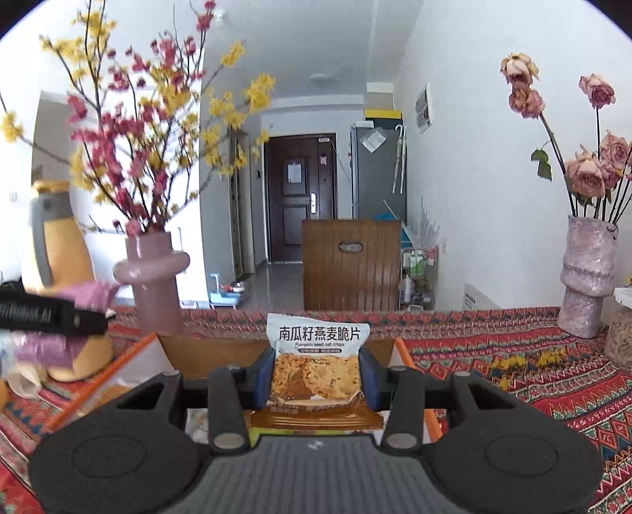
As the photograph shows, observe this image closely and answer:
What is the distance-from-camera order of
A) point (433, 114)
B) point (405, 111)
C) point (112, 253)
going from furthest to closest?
point (112, 253), point (405, 111), point (433, 114)

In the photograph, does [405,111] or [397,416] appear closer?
[397,416]

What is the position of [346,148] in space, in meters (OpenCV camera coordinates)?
(0.454, -2.127, 4.211)

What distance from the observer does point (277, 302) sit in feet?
10.009

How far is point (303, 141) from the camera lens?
14.158 ft

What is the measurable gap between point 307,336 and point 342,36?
313.7 centimetres

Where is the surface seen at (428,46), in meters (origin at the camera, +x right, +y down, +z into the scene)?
(0.804, -1.719, 1.469)

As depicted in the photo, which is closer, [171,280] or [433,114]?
[171,280]

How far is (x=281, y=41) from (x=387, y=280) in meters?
2.806

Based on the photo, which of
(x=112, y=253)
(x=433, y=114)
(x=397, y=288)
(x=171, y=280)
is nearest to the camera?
(x=171, y=280)

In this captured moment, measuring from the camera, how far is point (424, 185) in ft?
7.058

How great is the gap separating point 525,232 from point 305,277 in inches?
34.21

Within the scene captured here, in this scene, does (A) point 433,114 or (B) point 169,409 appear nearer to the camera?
(B) point 169,409

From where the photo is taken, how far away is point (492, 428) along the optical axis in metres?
0.053

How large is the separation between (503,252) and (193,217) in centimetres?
256.1

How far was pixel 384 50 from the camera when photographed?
2220mm

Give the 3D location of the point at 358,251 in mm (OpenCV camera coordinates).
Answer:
(161, -131, 1134)

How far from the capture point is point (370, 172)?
9.260 ft

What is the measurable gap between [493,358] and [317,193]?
4.491 meters

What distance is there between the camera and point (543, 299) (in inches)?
29.26

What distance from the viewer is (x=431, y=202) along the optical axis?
6.590 ft

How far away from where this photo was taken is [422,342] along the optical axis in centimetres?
47.4

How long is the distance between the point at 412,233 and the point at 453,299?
1180 millimetres
